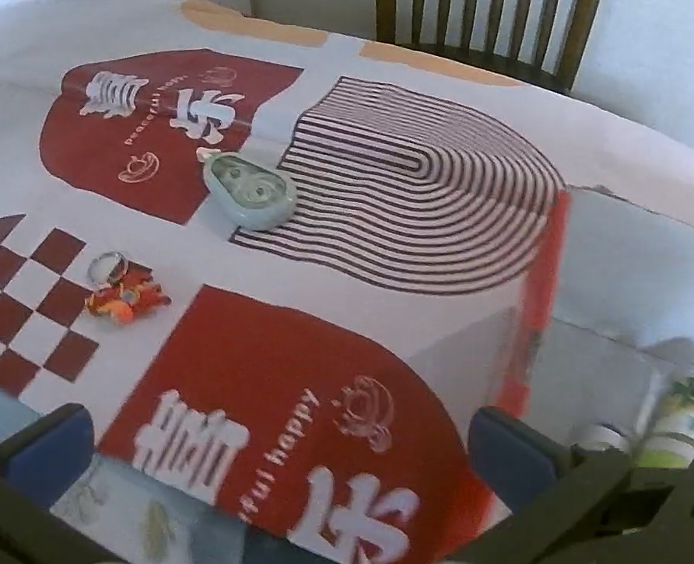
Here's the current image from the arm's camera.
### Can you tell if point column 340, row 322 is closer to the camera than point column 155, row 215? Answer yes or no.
yes

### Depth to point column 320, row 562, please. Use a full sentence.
The distance from the camera to point column 320, row 562 is 277 mm.

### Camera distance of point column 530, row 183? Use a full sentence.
The image puts point column 530, row 183 at a depth of 417 mm.

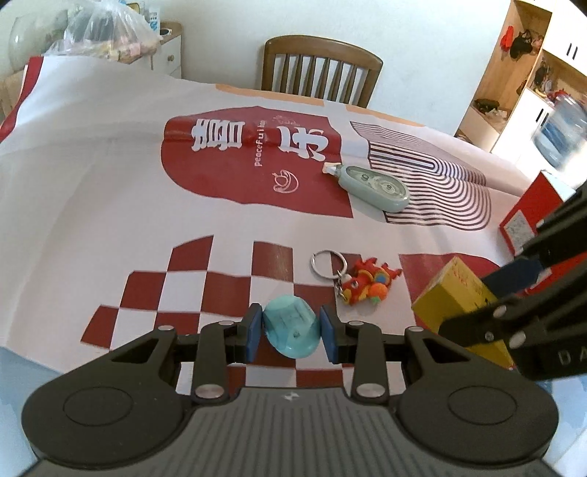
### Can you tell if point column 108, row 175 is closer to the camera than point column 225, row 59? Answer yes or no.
yes

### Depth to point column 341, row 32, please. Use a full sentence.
The distance from the camera to point column 341, row 32 is 786 mm.

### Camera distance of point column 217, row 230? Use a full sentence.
The image puts point column 217, row 230 at a depth of 222 mm.

